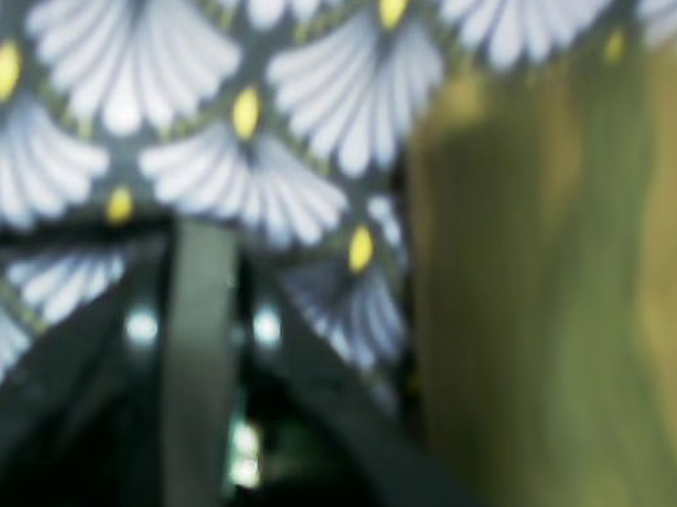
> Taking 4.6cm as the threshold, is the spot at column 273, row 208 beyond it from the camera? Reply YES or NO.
YES
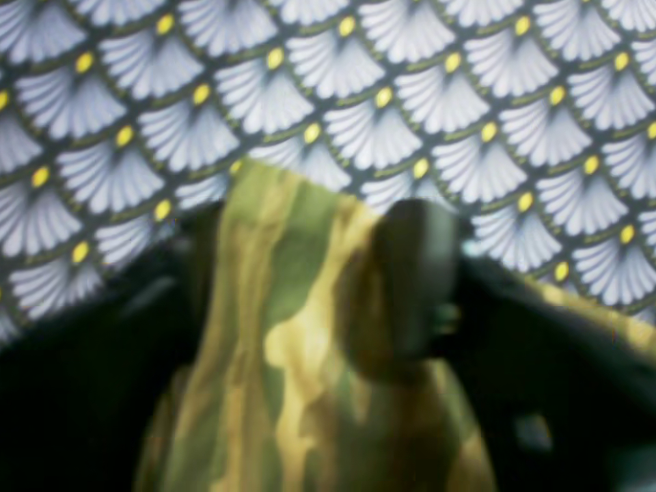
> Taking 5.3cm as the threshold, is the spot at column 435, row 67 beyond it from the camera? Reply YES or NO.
YES
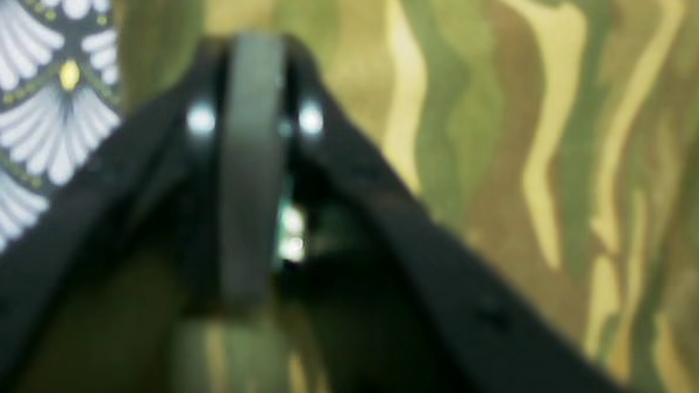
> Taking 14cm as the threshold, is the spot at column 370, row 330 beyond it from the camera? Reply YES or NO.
NO
